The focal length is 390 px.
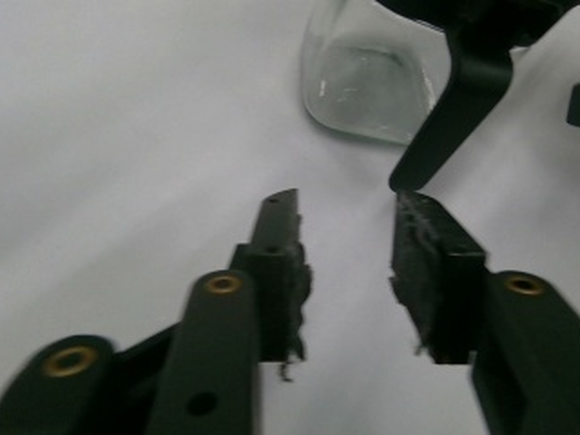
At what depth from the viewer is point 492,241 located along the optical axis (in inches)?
6.91

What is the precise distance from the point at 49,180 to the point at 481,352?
0.471ft

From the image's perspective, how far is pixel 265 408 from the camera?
0.12 metres

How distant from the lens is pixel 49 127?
14.9 cm

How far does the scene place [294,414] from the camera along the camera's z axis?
12.7cm

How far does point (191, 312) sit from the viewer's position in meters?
0.07

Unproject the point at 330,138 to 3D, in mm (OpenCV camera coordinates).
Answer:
(19, -36, 178)

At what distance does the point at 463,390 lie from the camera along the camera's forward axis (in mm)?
143

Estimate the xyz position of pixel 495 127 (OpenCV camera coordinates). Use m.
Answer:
(0.112, -0.049, 0.209)

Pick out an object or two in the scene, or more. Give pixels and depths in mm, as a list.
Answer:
- black latch [448,122]: 130 mm

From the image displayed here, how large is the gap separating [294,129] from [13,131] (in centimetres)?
10.6

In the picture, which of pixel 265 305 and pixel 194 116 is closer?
pixel 265 305

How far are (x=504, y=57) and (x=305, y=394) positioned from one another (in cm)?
12.7

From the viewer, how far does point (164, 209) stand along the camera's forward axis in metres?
0.15

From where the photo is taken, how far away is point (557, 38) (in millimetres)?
262

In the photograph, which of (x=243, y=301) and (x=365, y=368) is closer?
(x=243, y=301)

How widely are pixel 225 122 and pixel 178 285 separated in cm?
7.2

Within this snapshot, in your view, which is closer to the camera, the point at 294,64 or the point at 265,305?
the point at 265,305
